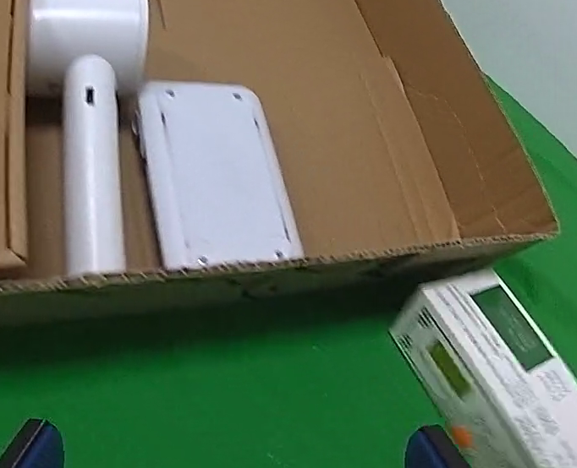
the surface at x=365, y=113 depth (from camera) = 33.5 cm
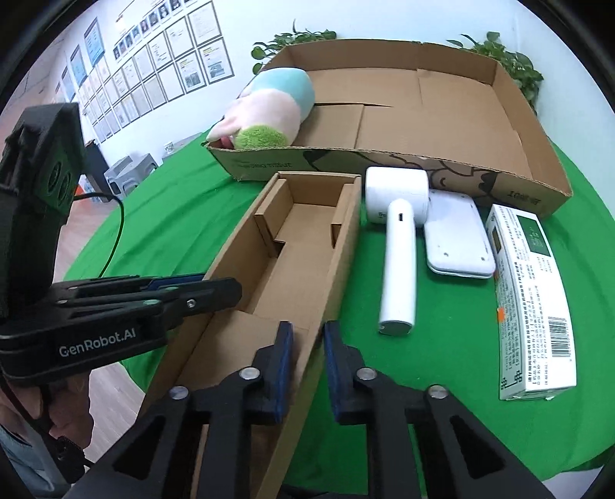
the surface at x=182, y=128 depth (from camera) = 159.8 cm
